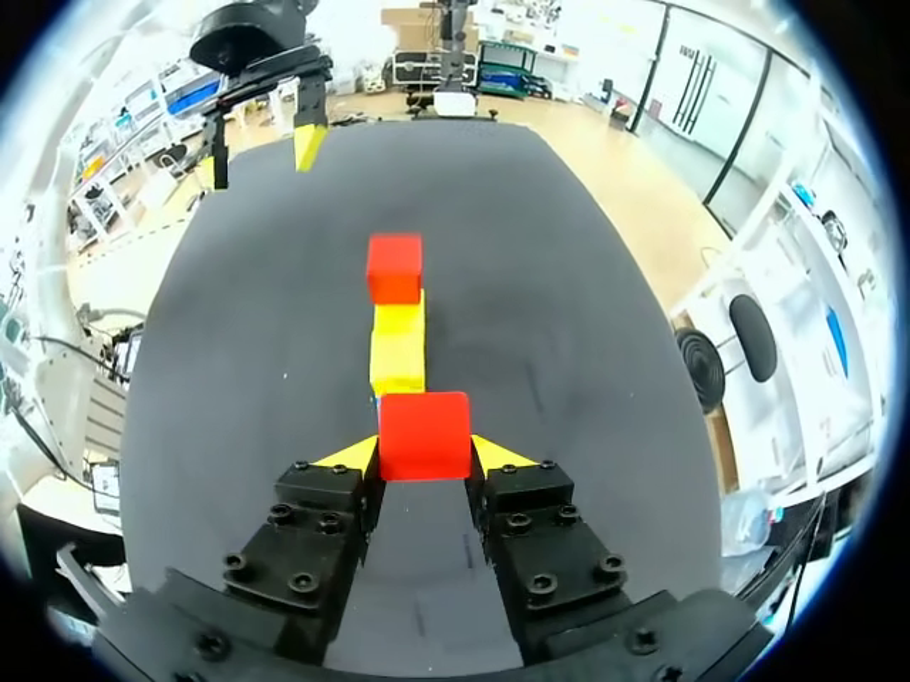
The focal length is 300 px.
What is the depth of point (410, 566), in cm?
17.5
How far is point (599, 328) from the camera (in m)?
0.284
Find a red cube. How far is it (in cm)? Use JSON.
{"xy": [424, 426], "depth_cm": 9.3}
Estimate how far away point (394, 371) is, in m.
0.161
